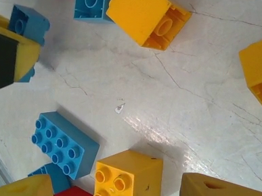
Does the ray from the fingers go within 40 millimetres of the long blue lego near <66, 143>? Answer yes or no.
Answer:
no
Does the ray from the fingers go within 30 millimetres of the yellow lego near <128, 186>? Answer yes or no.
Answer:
no
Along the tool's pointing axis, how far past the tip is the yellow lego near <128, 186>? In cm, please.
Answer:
5.4 centimetres
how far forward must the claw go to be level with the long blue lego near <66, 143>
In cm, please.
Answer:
11.6 centimetres
